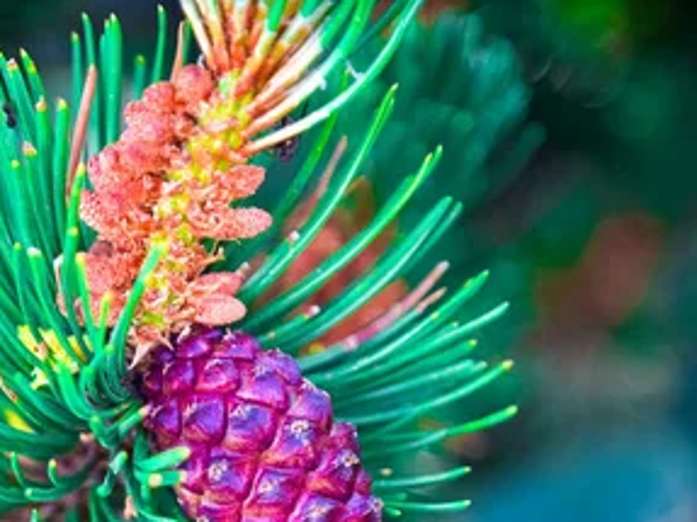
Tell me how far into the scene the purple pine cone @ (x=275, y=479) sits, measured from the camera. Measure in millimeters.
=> 221
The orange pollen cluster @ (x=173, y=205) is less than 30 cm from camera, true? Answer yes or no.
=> Yes
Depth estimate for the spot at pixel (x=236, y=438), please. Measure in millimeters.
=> 222
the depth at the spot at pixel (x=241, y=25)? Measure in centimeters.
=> 21.8
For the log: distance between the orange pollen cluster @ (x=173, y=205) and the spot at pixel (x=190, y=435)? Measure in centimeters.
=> 2.6
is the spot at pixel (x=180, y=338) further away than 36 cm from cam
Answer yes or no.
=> No
